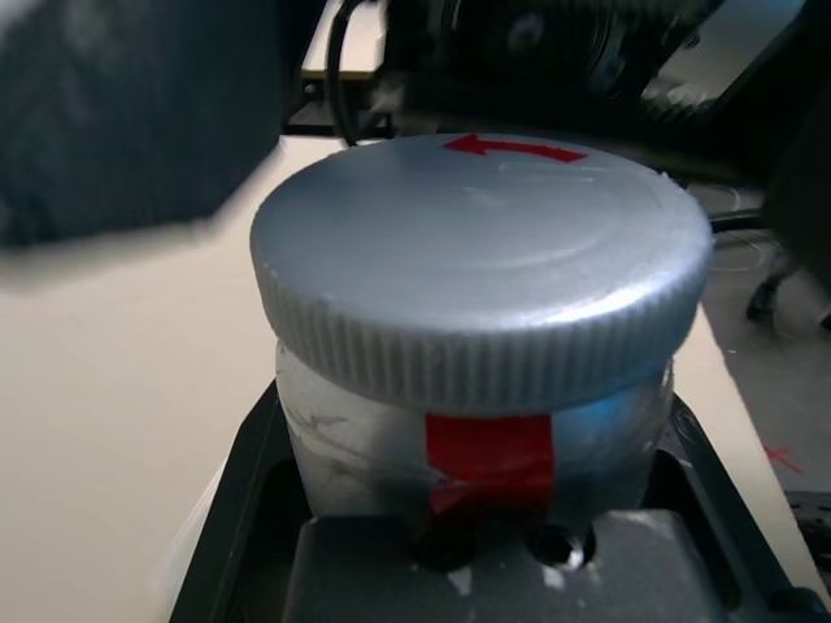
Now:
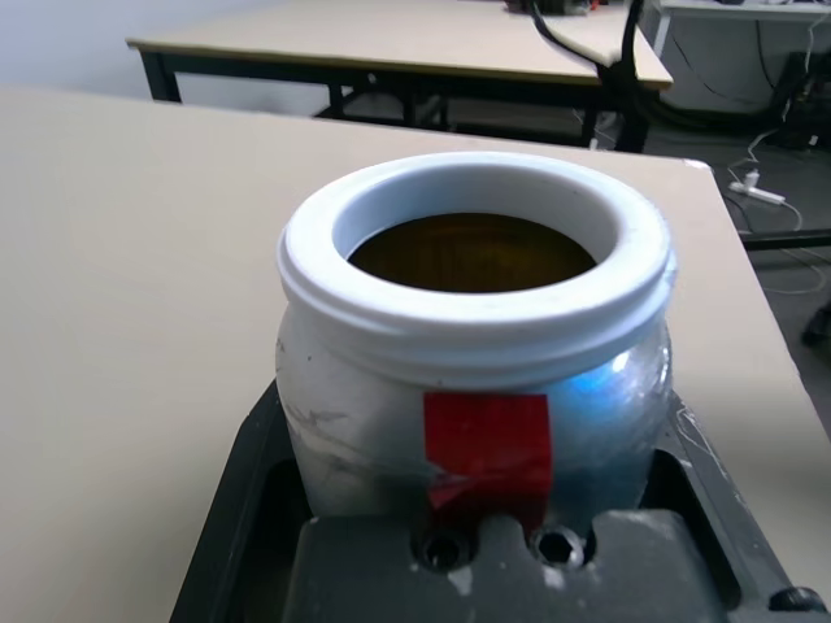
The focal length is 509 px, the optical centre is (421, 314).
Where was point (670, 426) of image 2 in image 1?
on the gripper
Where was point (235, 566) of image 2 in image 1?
on the gripper
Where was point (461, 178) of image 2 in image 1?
moved
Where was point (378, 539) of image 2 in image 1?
on the gripper
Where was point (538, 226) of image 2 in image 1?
moved
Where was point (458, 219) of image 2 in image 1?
moved
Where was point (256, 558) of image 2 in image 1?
on the gripper
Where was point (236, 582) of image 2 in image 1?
on the gripper
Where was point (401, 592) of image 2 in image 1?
on the gripper
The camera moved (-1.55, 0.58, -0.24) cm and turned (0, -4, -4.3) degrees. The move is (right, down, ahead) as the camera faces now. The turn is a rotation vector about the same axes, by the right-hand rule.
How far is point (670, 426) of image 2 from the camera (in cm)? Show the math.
Match in image 1: it moves with the camera, so can't triangulate
Estimated depth ≈ 8.2 cm
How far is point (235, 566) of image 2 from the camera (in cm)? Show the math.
Match in image 1: it moves with the camera, so can't triangulate
Estimated depth ≈ 6.6 cm
